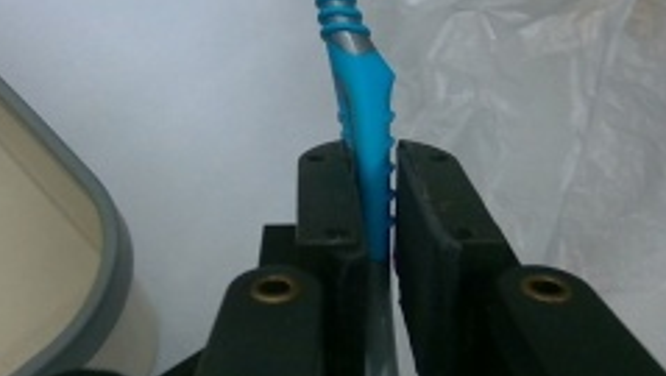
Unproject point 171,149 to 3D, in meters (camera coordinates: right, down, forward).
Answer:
(-0.076, -0.019, 0.282)

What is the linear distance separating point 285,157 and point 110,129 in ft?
0.28

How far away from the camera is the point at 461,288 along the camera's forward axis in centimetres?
7.6

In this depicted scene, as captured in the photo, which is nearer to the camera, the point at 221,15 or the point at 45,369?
the point at 45,369

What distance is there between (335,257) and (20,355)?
20.9cm

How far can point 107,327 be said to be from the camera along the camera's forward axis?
0.536 ft

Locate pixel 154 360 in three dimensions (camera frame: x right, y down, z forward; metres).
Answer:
(-0.069, 0.066, 0.236)

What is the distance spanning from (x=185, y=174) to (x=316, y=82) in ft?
0.26

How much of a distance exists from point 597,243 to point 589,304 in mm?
213

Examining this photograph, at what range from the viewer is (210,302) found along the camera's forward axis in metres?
0.25

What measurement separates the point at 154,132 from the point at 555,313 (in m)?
0.25

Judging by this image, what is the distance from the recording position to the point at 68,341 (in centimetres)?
15.2

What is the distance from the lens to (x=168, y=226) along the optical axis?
0.865 feet

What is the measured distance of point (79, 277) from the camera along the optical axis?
24.9cm

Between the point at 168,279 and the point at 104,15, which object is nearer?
the point at 168,279

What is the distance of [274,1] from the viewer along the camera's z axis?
0.33 meters

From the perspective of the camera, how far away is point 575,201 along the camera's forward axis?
27.1 cm

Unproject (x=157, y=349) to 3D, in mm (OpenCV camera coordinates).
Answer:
(-69, 63, 239)

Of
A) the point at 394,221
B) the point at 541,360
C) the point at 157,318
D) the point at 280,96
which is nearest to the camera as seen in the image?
the point at 541,360

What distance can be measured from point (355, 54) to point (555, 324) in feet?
0.16

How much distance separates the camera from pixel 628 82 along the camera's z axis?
303mm

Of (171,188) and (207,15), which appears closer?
(171,188)

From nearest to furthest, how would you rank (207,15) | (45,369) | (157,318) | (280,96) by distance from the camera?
(45,369) → (157,318) → (280,96) → (207,15)
